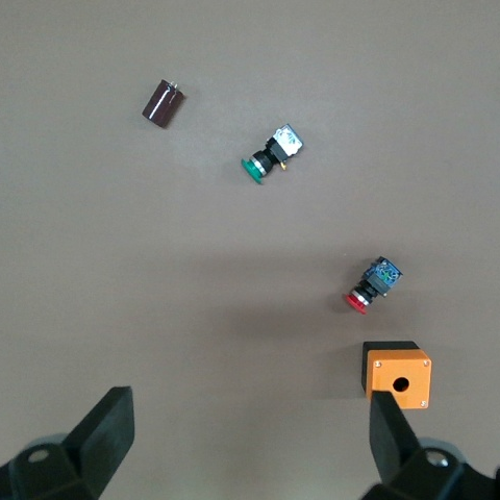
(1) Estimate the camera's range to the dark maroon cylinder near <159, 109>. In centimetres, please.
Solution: The dark maroon cylinder near <159, 109> appears at a camera distance of 50.1 centimetres.
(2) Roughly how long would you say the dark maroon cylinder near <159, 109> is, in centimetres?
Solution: Lengthwise, the dark maroon cylinder near <159, 109> comes in at around 5.3 centimetres.
